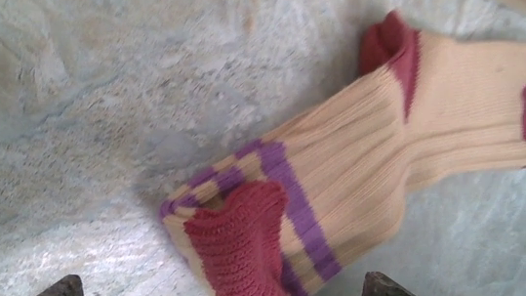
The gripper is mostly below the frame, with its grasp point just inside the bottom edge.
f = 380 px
Should the end effector go left or right so it's aligned with the tan sock?
=> Easy: right.
How much does the wrist need to advance for the fingertips to be even with the tan sock? Answer in m.
=> 0.118 meters.
In the wrist cam, what up/down offset separates the end effector's pointing axis from the tan sock? Answer in m.
=> It's 0.008 meters up.
